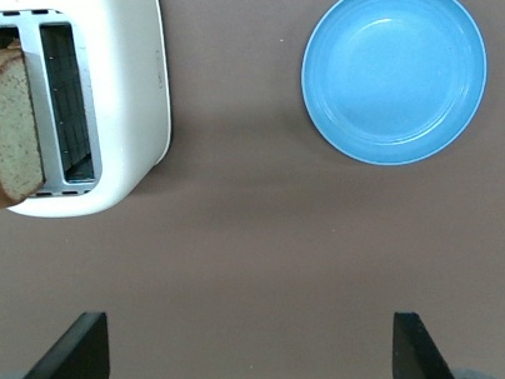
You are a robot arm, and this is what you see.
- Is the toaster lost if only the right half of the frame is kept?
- Yes.
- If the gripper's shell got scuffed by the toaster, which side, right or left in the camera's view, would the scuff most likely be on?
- Left.
